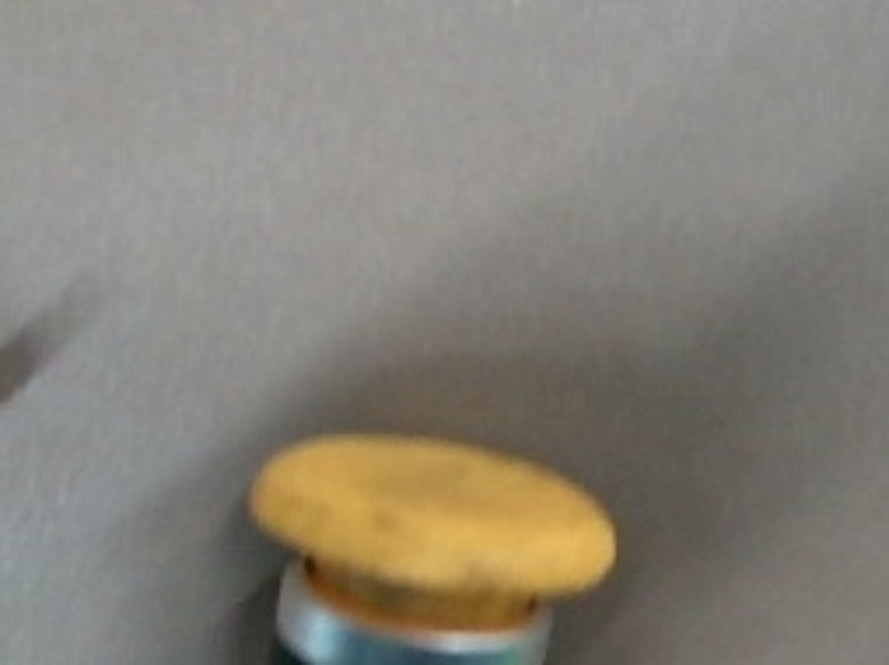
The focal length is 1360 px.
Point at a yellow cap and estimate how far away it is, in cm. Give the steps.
Location: (432, 530)
Edge pixels: (259, 522), (615, 543)
Size in the image = √((615 - 259)² + (543 - 522)²) = 357 px
Real size ≈ 3.6 cm
Depth = focal length · real size / size in the image = 1360 · 3.6 / 357 = 13.7 cm
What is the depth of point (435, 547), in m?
0.13
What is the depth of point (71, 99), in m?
0.15
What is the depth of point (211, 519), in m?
0.16
